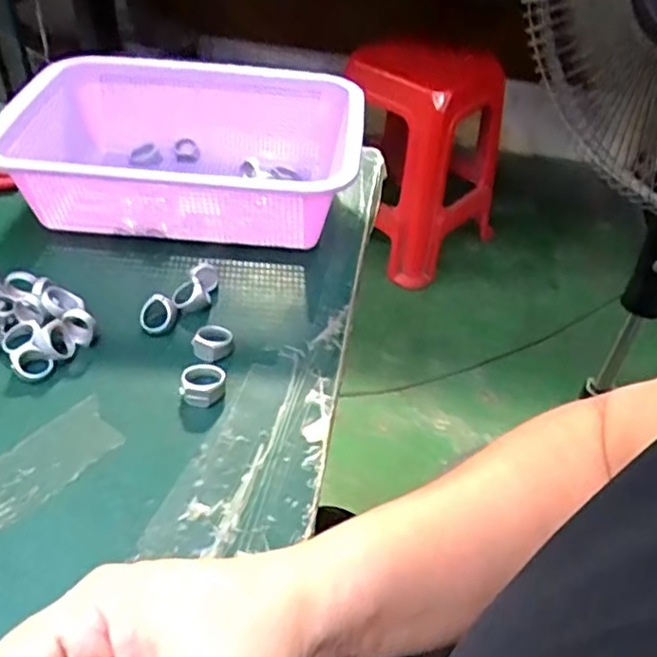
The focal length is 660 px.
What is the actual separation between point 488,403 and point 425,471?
0.231 meters

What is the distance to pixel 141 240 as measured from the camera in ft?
1.645

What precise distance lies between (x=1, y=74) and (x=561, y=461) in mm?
1699

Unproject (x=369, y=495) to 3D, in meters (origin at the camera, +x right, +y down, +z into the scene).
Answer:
(0.076, 0.304, 1.193)

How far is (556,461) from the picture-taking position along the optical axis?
309 mm

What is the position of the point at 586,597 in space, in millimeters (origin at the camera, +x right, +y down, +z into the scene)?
(72, 75, 180)

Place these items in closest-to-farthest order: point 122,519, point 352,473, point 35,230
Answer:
point 122,519 → point 35,230 → point 352,473

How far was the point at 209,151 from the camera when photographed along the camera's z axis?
60.9cm

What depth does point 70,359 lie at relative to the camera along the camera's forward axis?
418 millimetres

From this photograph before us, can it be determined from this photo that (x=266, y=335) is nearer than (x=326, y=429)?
No

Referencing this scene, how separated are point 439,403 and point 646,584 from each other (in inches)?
48.99

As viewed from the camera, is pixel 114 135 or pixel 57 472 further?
pixel 114 135

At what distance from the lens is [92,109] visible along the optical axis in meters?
0.583

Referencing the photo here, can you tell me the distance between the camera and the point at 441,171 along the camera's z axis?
1502 mm

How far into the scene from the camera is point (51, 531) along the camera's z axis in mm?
331

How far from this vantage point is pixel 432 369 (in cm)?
149.2

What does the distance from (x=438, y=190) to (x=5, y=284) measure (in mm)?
1217

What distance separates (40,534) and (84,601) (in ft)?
0.458

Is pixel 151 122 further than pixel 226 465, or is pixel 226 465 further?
pixel 151 122

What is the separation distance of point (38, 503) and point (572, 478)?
26.8 cm

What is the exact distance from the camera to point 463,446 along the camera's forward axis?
1.304 m

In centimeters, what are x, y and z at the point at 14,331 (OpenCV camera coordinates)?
(-20.0, 0.2, 42.4)

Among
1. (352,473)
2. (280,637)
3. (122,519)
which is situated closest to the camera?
(280,637)
